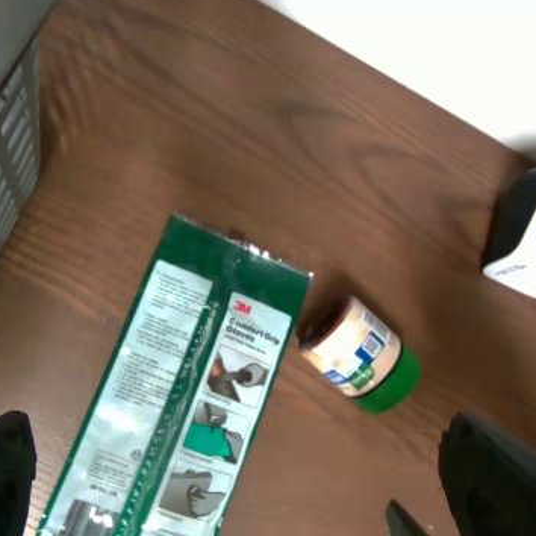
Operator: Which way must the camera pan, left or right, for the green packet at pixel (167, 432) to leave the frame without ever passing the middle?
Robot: Right
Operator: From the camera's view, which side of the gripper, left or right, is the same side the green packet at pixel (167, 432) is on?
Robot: Left
